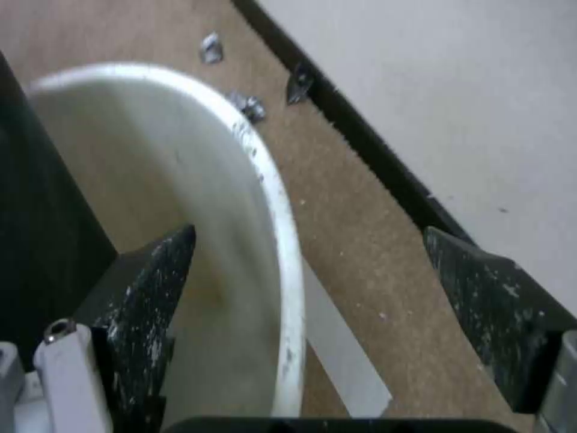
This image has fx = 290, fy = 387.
Judge whether point x=498, y=31 lies more than 0.1 m away from the camera.
1) Yes
2) No
1
How far from the camera would you say point x=330, y=338 is?
1) 0.757 m
2) 0.392 m
2
Where along the depth axis is point x=569, y=257, counting from the camera?
1) 0.450 m
2) 0.253 m
3) 0.143 m
2
Measure how far point x=455, y=93 and point x=471, y=387 are from each other.
1) 0.405 m
2) 0.254 m
3) 0.645 m
4) 0.159 m
2
Can you tell how far point x=25, y=67 is from the camera?
1) 0.222 m
2) 0.466 m
3) 0.321 m
4) 0.675 m
4
For the log: distance between point x=569, y=257 and point x=330, y=338?
1) 0.516 m
2) 0.255 m
3) 2.109 m
4) 1.043 m
2
Please tell me the depth of point x=471, y=387 as seen from the camera.
1) 0.192 m
2) 0.341 m
2
